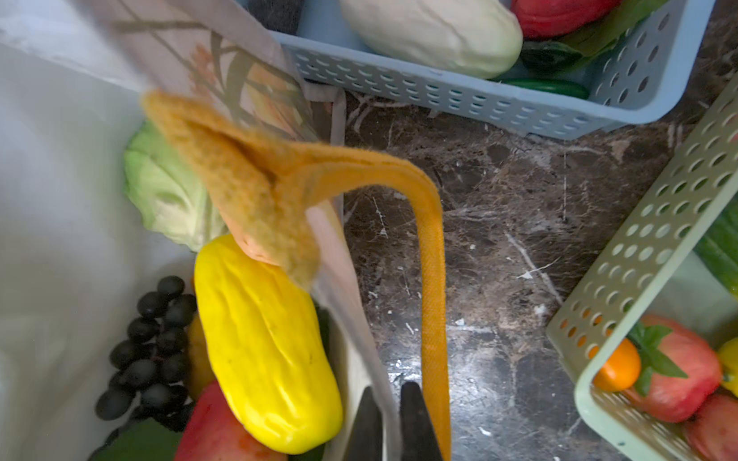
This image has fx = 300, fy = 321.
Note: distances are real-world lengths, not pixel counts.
Q1. How far is it from the point at 656,276 over to the point at 146,449?
A1. 29.3 cm

Q2. Is it the case that the point at 173,362 is closer to the camera than the point at 219,450?
A2. no

Q3. What's the distance to the point at 656,276 from the camera position?
A3. 13.6 cm

